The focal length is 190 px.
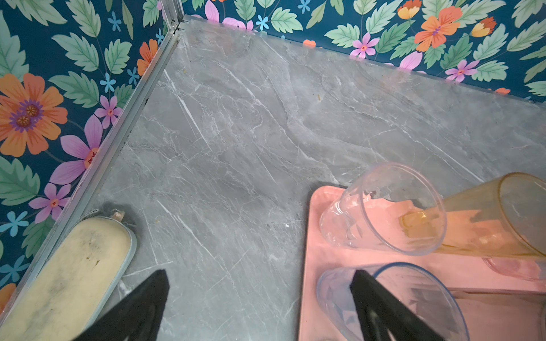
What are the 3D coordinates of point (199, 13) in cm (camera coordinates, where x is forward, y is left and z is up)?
(47.3, 16.0, 36.7)

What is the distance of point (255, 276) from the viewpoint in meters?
0.27

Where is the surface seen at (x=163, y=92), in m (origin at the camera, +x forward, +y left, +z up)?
(0.376, 0.197, 0.145)

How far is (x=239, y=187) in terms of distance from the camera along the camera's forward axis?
0.32 meters

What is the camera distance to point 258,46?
1.478 feet

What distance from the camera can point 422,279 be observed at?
161 millimetres

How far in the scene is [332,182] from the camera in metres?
0.34

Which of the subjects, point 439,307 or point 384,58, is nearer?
point 439,307

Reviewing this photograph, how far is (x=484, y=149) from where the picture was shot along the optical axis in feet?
1.30

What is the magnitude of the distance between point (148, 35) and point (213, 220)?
0.42m

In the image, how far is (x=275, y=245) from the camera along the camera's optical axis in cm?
28.9

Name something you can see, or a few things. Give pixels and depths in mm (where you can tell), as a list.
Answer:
- beige oblong dish (68, 266): 215 mm
- blue-grey glass (424, 295)

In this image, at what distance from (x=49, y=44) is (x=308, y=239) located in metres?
0.45

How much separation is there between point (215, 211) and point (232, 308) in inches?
4.97

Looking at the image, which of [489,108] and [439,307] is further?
[489,108]

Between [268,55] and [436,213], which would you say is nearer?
[436,213]

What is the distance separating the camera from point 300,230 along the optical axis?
0.30m

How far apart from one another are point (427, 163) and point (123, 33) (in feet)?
2.08
